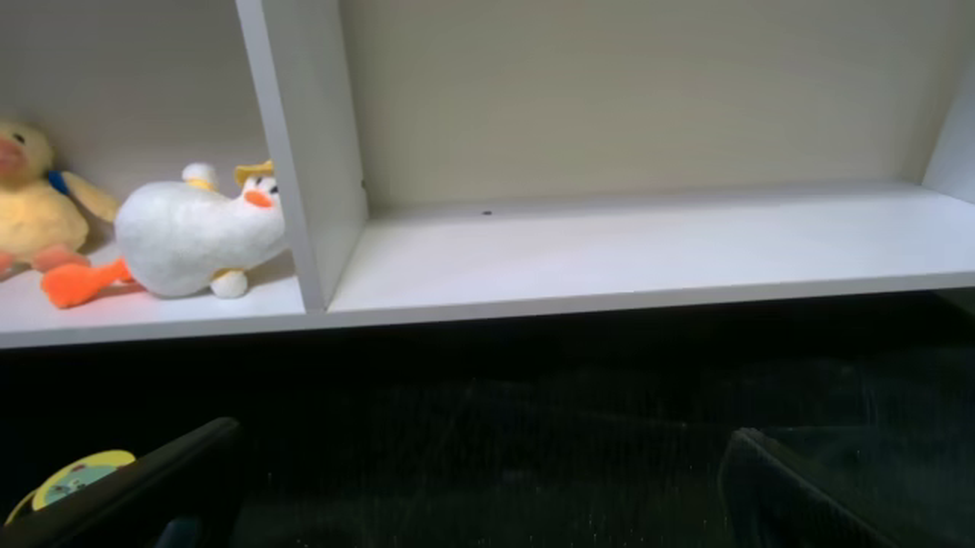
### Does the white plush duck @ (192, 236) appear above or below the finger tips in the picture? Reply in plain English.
The white plush duck @ (192, 236) appears above the finger tips in the picture.

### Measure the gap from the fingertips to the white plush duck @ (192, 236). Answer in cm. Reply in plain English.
Distance from the fingertips to the white plush duck @ (192, 236): 29.0 centimetres.

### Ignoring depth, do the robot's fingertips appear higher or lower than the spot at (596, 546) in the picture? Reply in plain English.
In the picture, the robot's fingertips appear higher than the spot at (596, 546).

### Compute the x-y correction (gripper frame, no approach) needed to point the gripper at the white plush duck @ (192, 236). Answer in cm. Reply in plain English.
Move the gripper 19.0 centimetres to the left and 5.2 centimetres down.

